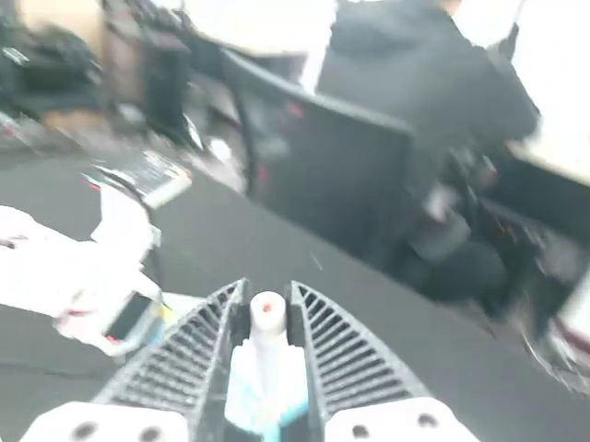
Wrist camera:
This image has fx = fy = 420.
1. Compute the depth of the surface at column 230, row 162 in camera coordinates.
around 88.3 inches
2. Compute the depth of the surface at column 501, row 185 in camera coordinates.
around 55.4 inches
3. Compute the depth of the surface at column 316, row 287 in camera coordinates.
around 21.3 inches
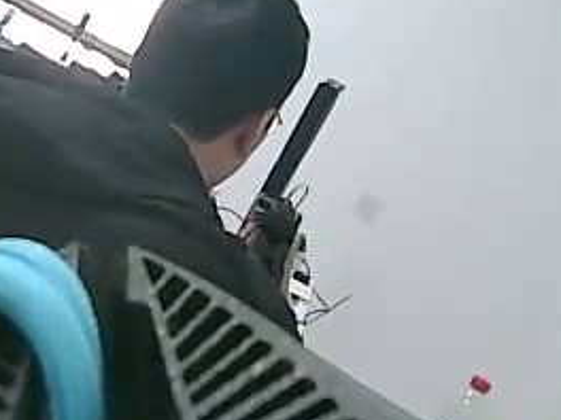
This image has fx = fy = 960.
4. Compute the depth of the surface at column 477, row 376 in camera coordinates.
around 79.8 inches
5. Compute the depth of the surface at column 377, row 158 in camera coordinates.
around 82.2 inches
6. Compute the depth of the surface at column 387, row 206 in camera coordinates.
around 81.8 inches
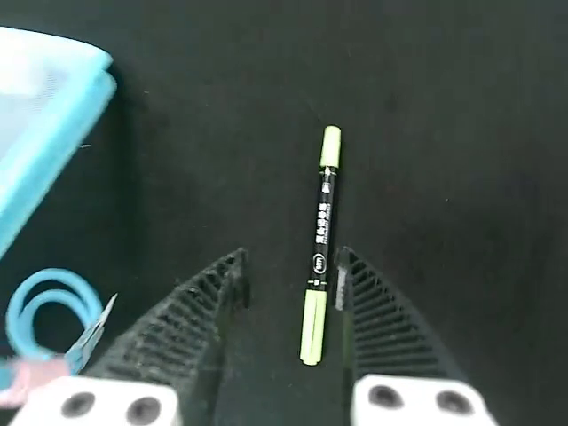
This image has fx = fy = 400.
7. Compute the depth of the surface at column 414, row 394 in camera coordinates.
around 3.0 inches
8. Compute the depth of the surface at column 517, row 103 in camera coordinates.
around 10.1 inches
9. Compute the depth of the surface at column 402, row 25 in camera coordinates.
around 10.2 inches
